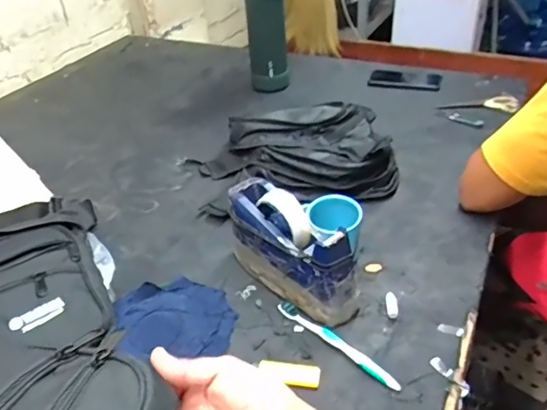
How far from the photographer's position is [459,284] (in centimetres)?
65.9

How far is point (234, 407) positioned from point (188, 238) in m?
0.48

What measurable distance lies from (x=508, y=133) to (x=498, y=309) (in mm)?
1051

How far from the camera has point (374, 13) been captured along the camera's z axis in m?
2.42

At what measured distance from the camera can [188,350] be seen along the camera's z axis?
0.60 metres

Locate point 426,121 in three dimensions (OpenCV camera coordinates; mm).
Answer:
(337, -184, 1094)

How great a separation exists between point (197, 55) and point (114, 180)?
2.317 feet

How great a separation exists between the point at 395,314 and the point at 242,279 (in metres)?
0.21

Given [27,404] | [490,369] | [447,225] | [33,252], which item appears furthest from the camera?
[490,369]

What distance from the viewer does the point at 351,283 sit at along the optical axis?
608 mm

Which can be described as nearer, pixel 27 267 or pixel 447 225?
pixel 27 267

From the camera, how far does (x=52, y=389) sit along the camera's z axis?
12.53 inches

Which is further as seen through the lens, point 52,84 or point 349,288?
point 52,84

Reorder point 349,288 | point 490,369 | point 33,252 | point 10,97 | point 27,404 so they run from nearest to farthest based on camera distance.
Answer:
point 27,404, point 349,288, point 33,252, point 10,97, point 490,369

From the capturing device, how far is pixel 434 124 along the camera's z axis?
107.5 cm

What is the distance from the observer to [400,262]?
27.63 inches

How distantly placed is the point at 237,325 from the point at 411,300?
0.23 m

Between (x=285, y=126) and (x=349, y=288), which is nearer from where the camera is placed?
(x=349, y=288)

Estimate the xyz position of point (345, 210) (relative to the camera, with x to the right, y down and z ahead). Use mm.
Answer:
(100, 7, 692)

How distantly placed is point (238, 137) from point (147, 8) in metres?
0.92

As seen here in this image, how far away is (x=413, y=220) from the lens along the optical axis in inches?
30.41

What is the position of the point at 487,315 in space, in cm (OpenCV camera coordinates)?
(68.8, 35.6, 160.1)

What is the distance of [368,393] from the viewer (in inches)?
21.26
